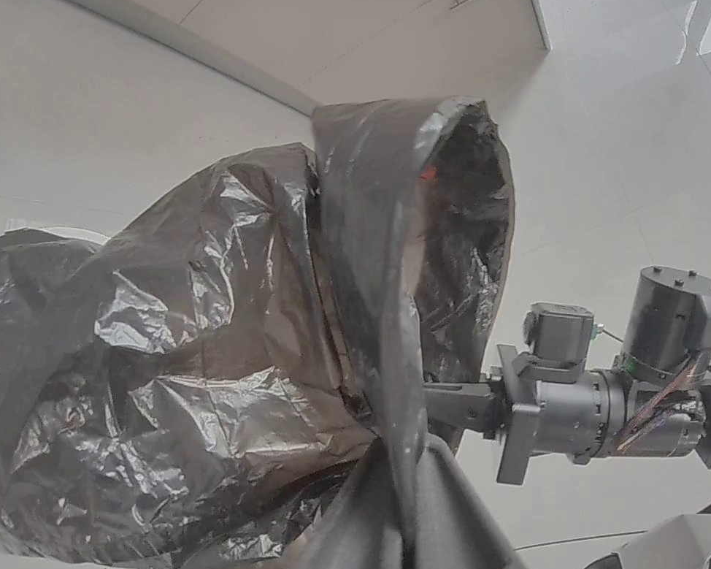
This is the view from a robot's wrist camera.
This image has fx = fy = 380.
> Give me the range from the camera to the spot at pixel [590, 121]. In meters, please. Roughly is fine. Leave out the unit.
0.89
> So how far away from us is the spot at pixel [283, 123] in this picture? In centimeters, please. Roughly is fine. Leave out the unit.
107
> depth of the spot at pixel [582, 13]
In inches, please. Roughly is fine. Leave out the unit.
34
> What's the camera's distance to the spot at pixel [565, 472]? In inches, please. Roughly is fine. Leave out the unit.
36
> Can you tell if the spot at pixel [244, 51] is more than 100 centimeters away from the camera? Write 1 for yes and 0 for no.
0
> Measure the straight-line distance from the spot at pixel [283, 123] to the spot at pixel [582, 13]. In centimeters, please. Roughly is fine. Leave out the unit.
101
